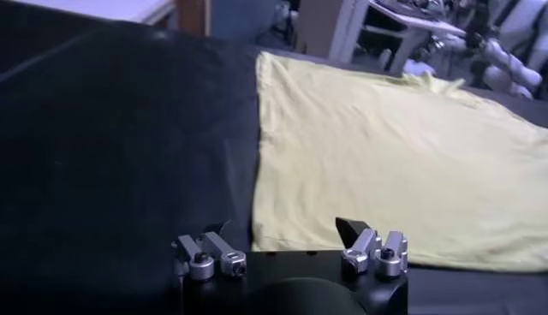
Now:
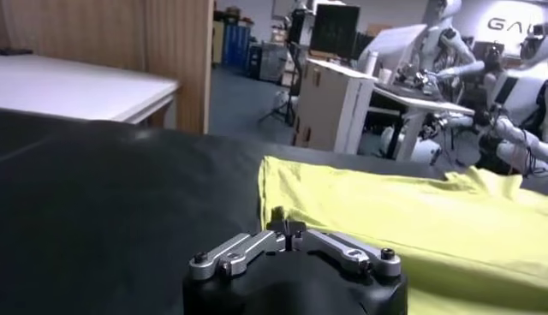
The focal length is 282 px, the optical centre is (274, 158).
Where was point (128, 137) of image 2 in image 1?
[148, 36]
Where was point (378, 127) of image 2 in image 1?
[378, 49]
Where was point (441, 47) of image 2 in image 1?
out of view
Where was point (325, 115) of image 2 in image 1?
[321, 31]
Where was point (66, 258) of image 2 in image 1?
[135, 106]
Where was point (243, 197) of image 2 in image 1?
[245, 82]
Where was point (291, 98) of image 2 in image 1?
[291, 13]
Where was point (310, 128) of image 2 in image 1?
[306, 44]
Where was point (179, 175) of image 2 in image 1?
[196, 65]
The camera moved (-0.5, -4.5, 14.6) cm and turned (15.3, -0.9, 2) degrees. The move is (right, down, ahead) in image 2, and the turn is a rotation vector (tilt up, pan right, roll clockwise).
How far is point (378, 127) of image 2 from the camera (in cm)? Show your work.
Match in image 1: (378, 49)
Lens distortion: small
With the camera's turn undone = (378, 49) rotated by (-15.3, 0.9, -2) degrees = (374, 125)
Parallax in x = 374 - 378 = -4 px, too small to triangulate
Estimated depth ≈ 380.9 cm
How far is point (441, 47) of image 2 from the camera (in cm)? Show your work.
Match in image 1: out of view, so can't triangulate
Estimated depth ≈ 257.1 cm
